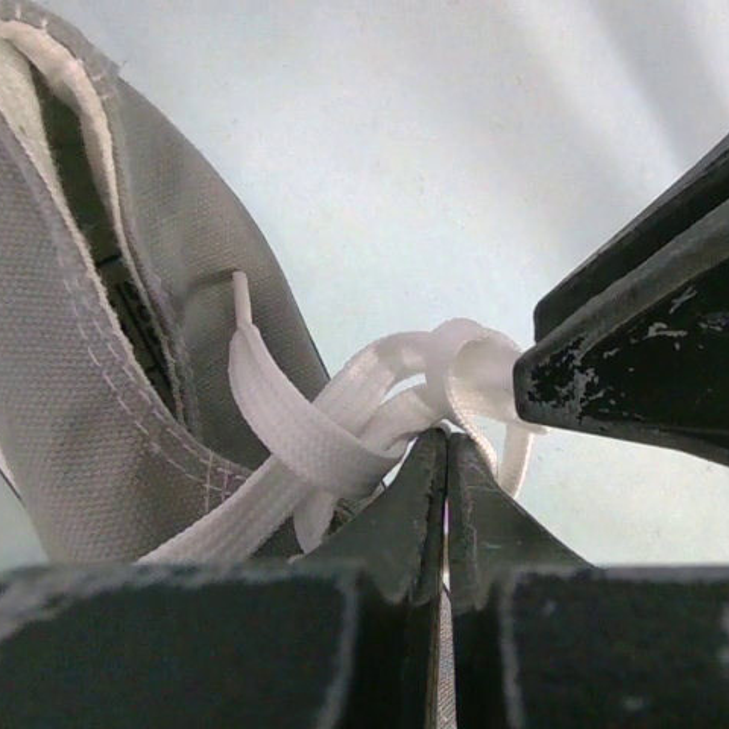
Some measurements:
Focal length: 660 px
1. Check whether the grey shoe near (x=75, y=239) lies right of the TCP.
no
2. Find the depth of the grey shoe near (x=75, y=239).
8.9 centimeters
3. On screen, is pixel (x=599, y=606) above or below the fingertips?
below
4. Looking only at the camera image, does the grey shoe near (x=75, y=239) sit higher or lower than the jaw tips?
higher
